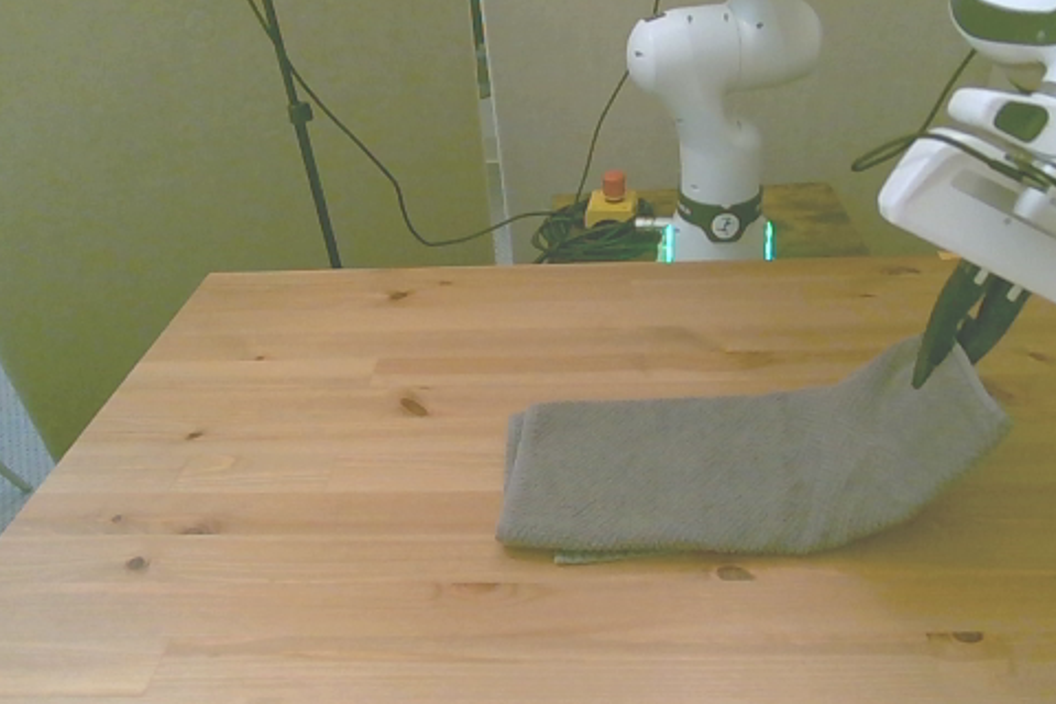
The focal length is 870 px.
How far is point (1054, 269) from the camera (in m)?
0.590
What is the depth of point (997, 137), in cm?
56.0
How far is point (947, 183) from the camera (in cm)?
57.7
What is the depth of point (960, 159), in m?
0.574
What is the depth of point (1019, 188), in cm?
57.8
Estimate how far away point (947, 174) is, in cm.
57.6
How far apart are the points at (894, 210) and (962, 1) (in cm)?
15.3
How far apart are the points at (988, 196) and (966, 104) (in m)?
0.065
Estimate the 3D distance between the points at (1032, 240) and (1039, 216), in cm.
1.7
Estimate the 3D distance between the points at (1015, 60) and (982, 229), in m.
0.130
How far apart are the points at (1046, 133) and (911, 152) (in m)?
0.080
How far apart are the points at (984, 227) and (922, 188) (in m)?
0.051
